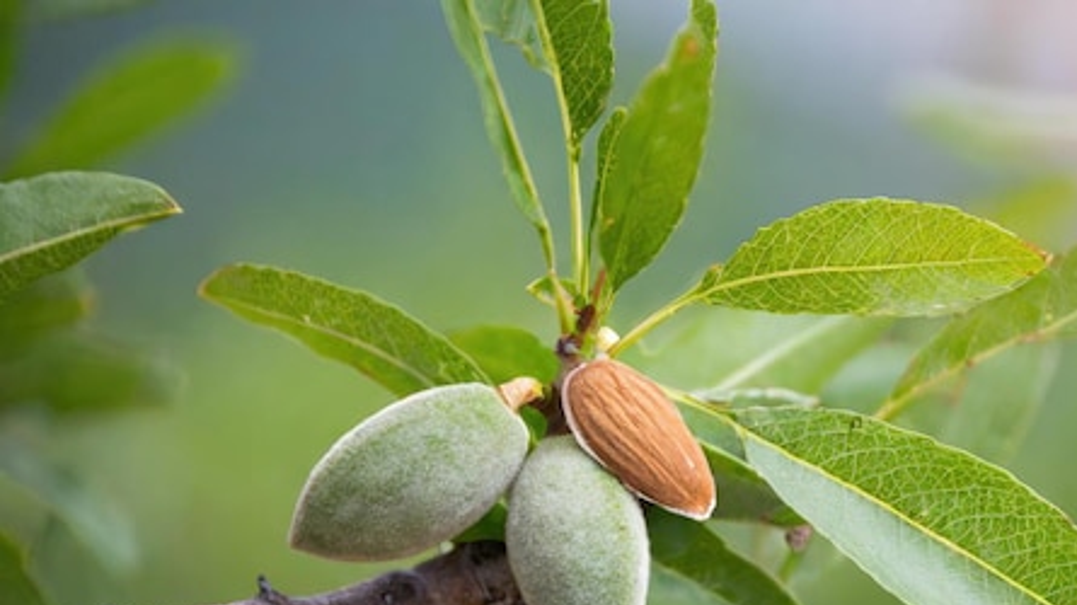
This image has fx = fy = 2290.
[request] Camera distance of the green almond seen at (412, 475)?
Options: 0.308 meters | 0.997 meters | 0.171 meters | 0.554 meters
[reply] 0.308 meters
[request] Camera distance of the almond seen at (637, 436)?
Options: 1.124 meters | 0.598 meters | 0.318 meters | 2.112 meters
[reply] 0.318 meters
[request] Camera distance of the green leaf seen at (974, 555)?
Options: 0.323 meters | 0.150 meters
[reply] 0.323 meters
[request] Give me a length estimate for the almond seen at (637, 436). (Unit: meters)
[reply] 0.028 meters.
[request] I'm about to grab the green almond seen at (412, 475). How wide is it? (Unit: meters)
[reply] 0.019 meters.
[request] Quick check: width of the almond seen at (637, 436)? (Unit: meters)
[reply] 0.013 meters.
